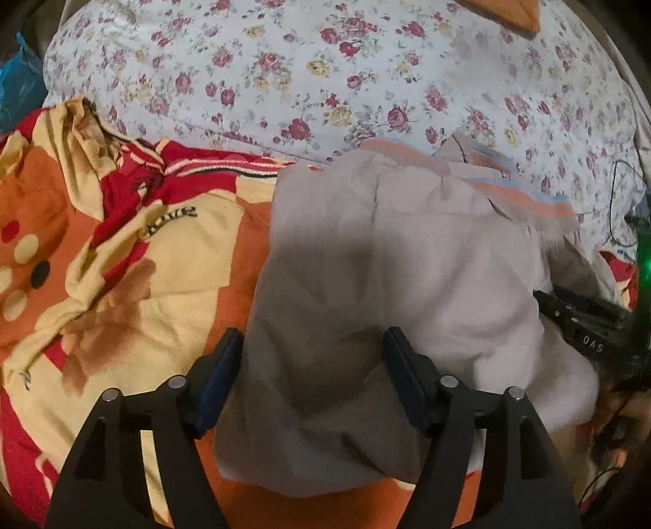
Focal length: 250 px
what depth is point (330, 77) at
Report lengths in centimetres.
21.5
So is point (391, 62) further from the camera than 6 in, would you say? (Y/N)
Y
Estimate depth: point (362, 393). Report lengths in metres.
0.101
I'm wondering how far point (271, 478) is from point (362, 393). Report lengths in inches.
2.3
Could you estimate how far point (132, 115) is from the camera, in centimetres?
22.5
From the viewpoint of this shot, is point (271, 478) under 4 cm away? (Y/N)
N
